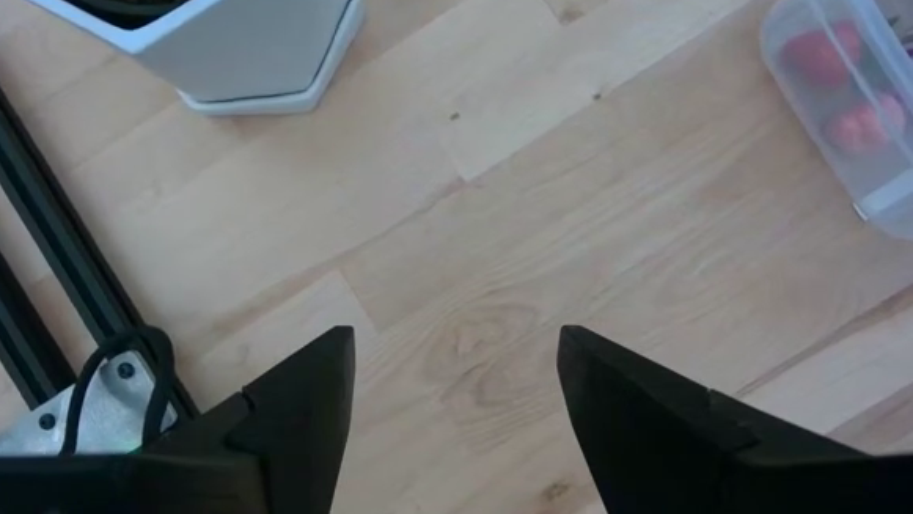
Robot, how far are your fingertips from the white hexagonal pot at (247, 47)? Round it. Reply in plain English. The fingertips are 7 inches from the white hexagonal pot.
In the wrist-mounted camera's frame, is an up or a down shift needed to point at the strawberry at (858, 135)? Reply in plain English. Up, toward the strawberry at (858, 135).
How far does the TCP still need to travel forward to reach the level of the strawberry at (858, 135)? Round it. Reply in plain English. 6 inches in the pointing direction.
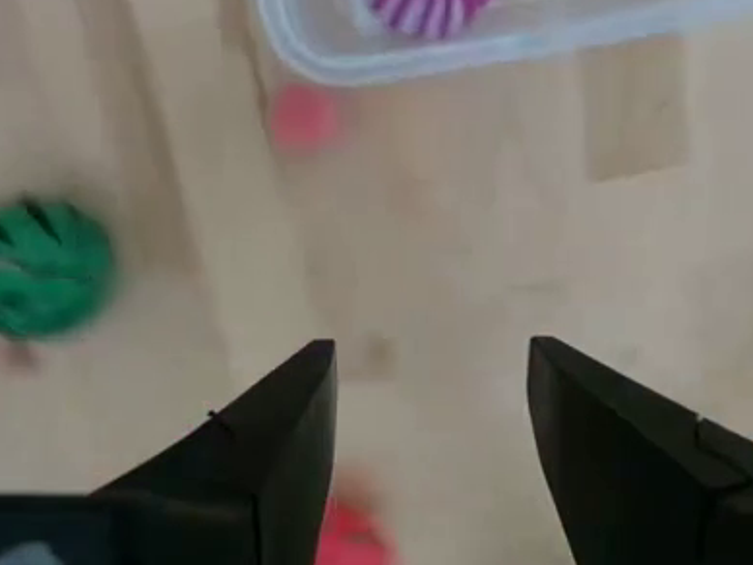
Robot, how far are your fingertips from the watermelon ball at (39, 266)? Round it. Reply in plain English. The fingertips are 7 inches from the watermelon ball at (39, 266).
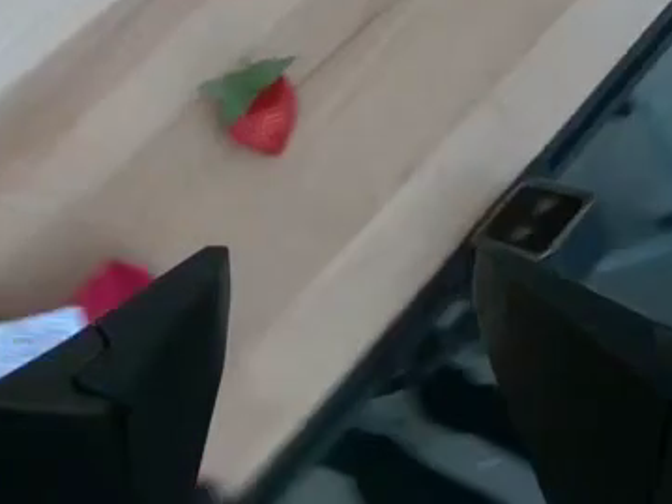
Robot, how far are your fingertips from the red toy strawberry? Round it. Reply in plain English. The fingertips are 5 inches from the red toy strawberry.
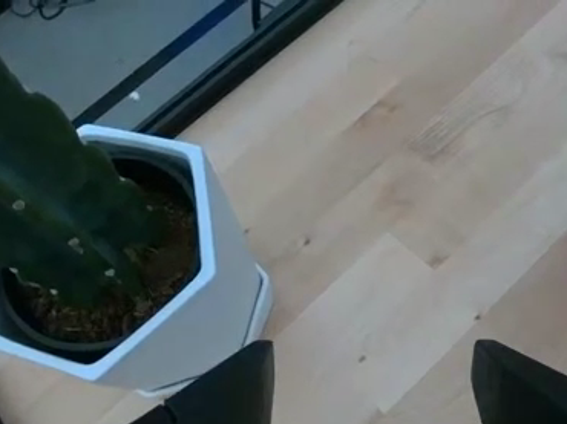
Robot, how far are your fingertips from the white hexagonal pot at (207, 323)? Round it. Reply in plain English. The fingertips are 7 inches from the white hexagonal pot.
